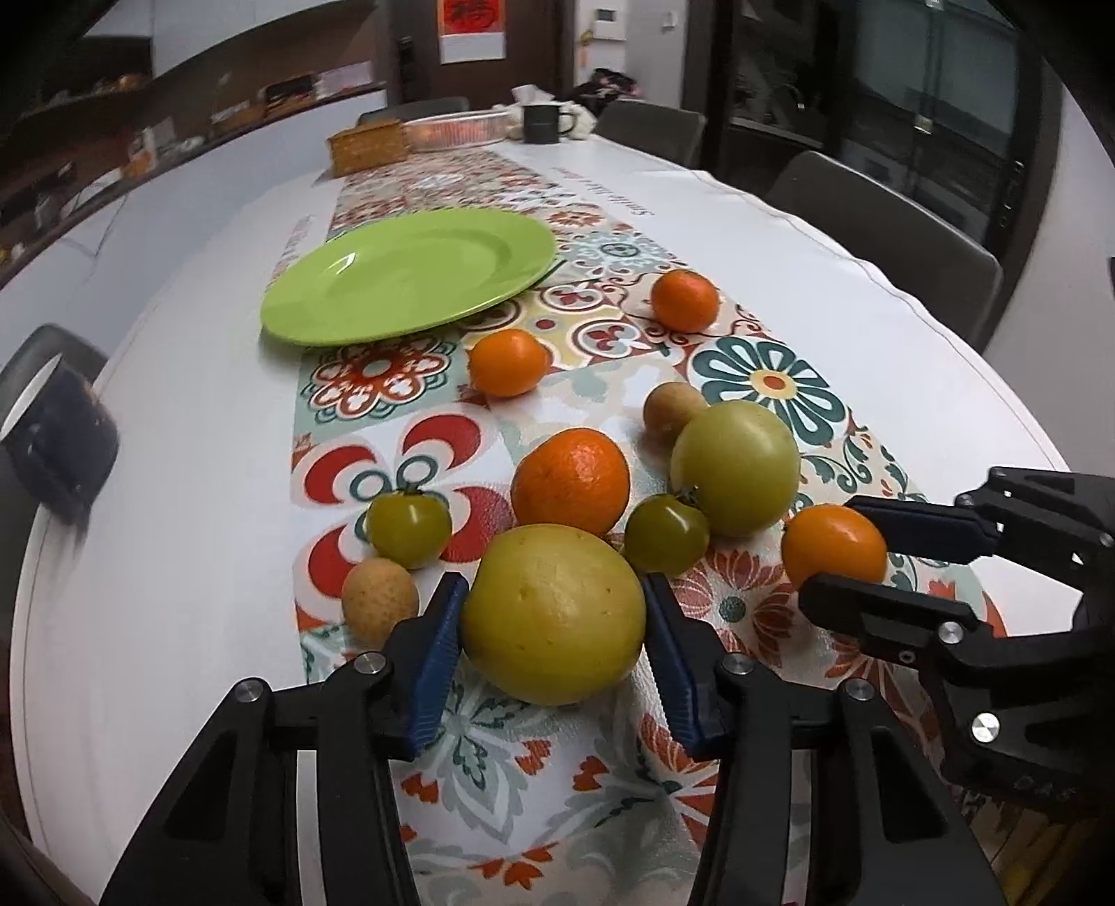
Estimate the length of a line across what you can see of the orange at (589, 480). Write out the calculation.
True span ≈ 3.6 cm
Edge pixels: (516, 470), (629, 486)
Apparent span = √((629 − 516)² + (486 − 470)²) = 114 px
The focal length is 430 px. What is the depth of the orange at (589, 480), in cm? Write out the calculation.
Depth = focal length × true span ÷ apparent span = 430 × 3.6 ÷ 114 = 13.6 cm
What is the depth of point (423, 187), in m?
0.473
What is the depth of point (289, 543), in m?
0.149
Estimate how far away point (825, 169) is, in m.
0.396
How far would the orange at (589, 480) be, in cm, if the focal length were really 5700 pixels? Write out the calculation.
Depth = focal length × true span ÷ apparent span = 5700 × 3.6 ÷ 114 = 180.0 cm
